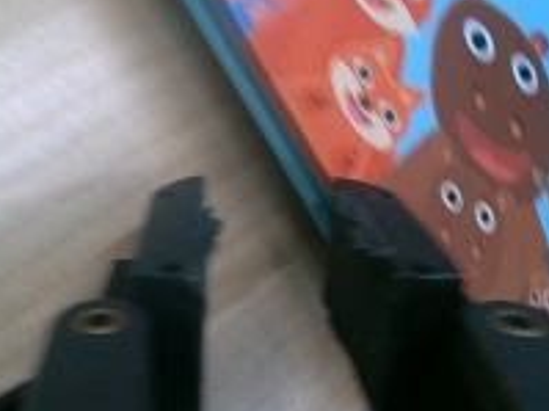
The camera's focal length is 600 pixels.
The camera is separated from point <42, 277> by 9 centimeters.
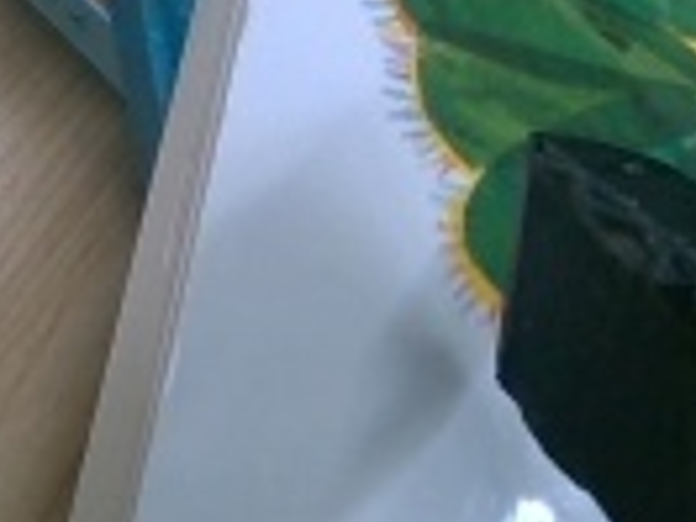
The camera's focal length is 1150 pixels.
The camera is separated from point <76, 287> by 14 centimeters.
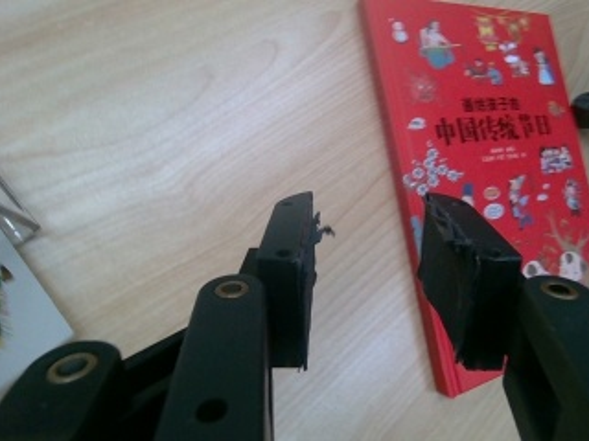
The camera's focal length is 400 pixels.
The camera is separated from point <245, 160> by 21 centimeters.
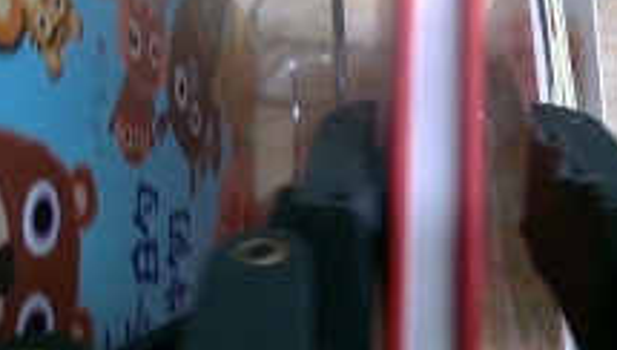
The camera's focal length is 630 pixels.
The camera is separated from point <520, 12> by 23 centimeters.
